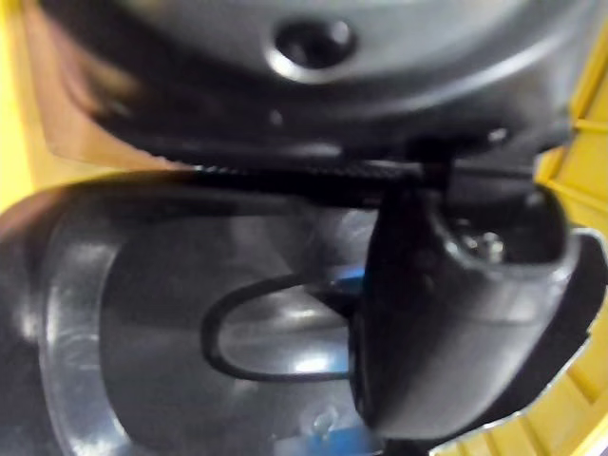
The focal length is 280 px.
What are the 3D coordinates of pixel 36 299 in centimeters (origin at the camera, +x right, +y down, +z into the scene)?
(-5.9, 1.2, 5.9)

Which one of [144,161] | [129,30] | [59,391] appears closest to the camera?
[129,30]

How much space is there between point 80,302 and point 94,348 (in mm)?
11

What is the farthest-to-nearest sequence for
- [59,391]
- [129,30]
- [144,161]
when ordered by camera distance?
[144,161], [59,391], [129,30]

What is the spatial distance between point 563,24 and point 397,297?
5.6cm

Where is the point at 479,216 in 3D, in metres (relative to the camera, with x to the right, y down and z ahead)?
(0.027, -0.005, 0.047)

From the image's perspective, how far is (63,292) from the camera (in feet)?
0.20

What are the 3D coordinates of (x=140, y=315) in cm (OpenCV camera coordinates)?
(-4.3, 1.7, 6.8)

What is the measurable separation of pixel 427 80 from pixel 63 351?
3.48 inches

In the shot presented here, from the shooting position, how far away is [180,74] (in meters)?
0.04

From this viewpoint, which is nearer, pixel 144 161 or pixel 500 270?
pixel 500 270

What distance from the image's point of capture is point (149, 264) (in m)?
0.07

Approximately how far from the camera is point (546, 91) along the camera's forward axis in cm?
4.5

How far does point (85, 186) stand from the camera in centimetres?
6.3

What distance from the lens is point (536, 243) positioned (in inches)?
1.71

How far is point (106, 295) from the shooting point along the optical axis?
67 mm

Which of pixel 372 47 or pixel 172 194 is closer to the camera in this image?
pixel 372 47

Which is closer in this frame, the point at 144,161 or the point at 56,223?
the point at 56,223

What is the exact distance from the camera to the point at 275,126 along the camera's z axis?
46 mm

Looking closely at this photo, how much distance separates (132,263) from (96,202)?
15mm

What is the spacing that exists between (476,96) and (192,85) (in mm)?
43

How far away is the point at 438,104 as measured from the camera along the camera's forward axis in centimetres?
4.3
